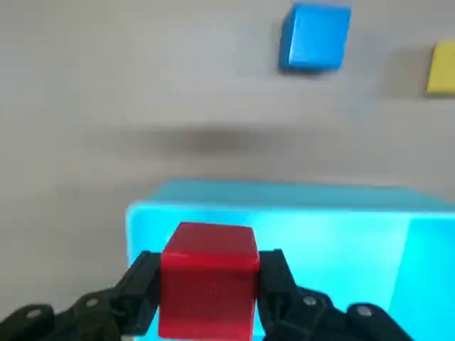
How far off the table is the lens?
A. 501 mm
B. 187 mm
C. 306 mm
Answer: C
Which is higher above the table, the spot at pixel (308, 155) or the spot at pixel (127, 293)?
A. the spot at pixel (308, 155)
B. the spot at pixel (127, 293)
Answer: B
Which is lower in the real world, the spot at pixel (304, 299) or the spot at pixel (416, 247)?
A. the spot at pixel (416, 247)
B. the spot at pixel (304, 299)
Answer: A
